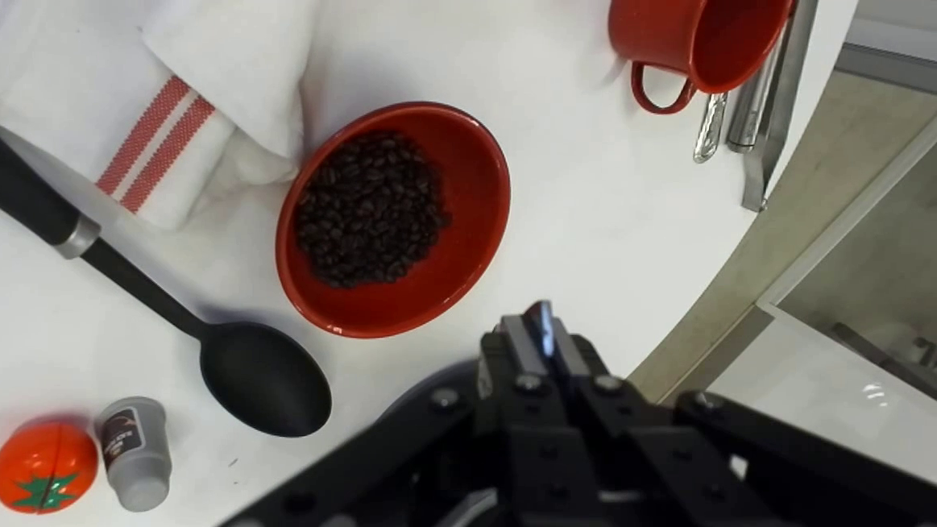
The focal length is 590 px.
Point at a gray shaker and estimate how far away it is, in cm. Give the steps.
Position in the image: (138, 464)
Endpoints: (123, 399), (152, 508)
Size in pixels = sqrt((152 - 123)**2 + (508 - 399)**2) = 113 px
Actual size ~ 7.8 cm
Distance = focal length * actual size / size in pixels = 590 * 7.8 / 113 = 40.7 cm
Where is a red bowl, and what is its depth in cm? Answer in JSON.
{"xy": [474, 198], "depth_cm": 40.9}
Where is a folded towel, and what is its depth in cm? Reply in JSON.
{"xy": [229, 80], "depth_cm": 28.7}
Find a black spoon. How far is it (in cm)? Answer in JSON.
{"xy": [148, 292], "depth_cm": 35.9}
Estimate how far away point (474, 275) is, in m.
0.42
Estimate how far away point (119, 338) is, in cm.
38.4
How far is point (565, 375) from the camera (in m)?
0.14
